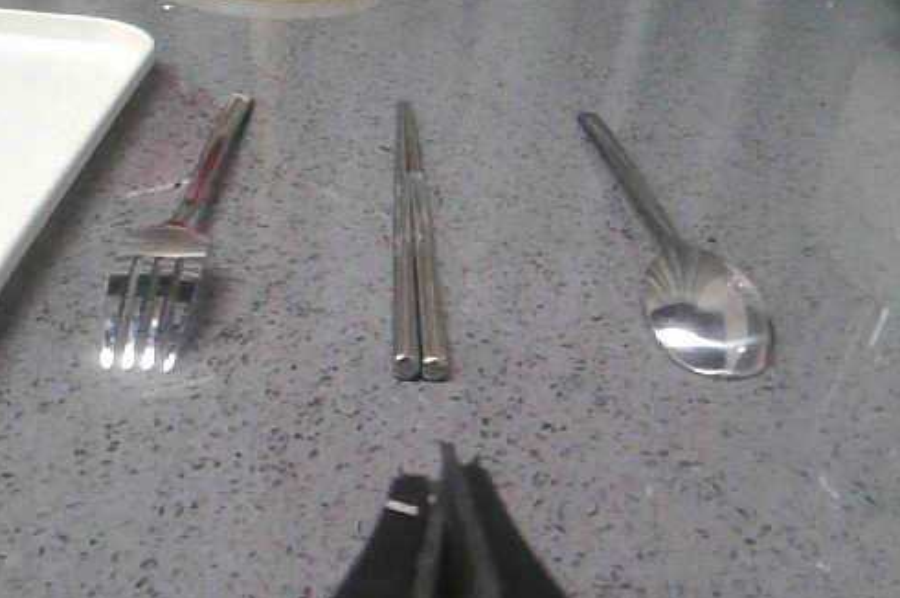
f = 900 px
Measured left/right from the fingertips, the spoon sits 8 centimeters right.
Lining my fingers up with the fork takes a sideways move of 7 centimeters left.
Counting only the direction the gripper points, the spoon is ahead of the jaw tips by 18 centimeters.
For the fingertips to be even with the fork, the arm must advance 14 centimeters.
